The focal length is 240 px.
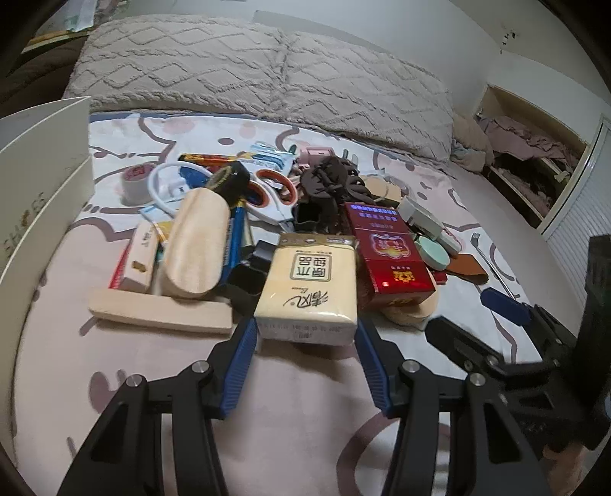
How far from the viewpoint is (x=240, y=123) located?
0.331m

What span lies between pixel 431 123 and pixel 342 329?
0.847m

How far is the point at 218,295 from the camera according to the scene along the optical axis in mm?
146

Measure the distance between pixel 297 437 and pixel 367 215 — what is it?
166mm

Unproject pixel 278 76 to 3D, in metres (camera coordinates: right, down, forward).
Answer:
(-0.069, -0.514, 0.500)

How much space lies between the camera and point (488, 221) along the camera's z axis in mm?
502

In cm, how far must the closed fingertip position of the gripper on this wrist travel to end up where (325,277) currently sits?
2.9

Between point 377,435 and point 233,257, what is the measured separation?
0.506ft

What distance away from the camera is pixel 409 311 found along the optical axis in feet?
0.544

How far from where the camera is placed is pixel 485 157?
88.3 cm

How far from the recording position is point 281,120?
19.80 inches

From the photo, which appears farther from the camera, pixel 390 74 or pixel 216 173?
pixel 390 74

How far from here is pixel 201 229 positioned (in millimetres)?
147

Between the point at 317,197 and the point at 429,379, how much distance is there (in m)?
0.177

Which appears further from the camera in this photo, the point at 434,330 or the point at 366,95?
the point at 366,95

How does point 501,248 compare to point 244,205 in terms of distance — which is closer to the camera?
point 244,205

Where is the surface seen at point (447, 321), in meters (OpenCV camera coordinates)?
(0.082, 0.034, 0.112)

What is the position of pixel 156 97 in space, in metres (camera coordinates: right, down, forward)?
(-0.347, -0.390, 0.373)

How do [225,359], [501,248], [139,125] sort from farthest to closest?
[501,248]
[139,125]
[225,359]

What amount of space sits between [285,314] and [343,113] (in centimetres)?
62.9

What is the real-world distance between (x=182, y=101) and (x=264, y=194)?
1.460ft

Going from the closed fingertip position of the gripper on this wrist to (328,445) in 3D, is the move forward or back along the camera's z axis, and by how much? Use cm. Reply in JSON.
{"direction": "back", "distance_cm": 2.7}

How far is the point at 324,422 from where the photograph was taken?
0.113 m

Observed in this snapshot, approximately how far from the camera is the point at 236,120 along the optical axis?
33.0 cm

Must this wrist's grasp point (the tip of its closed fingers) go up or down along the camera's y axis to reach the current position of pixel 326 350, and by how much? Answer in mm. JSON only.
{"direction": "down", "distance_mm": 23}

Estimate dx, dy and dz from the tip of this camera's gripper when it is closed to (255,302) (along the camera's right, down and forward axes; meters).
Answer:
(-0.028, -0.011, 0.006)

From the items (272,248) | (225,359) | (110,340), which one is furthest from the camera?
(272,248)
